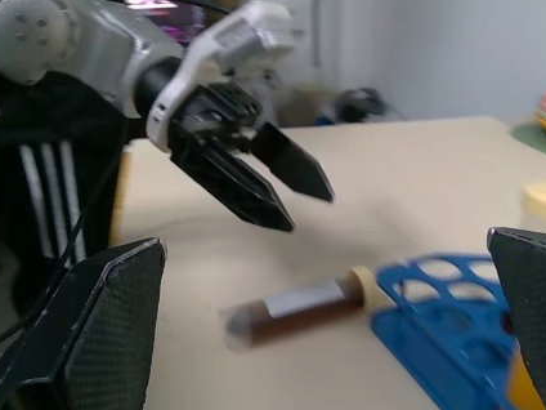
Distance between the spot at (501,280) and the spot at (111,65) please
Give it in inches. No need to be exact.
~12in.
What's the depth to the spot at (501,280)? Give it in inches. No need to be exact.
~4in.
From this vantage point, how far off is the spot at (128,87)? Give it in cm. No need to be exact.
~34cm.
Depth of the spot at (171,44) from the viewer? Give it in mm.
~350mm.
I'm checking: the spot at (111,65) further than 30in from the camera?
No.
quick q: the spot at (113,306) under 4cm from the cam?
No.
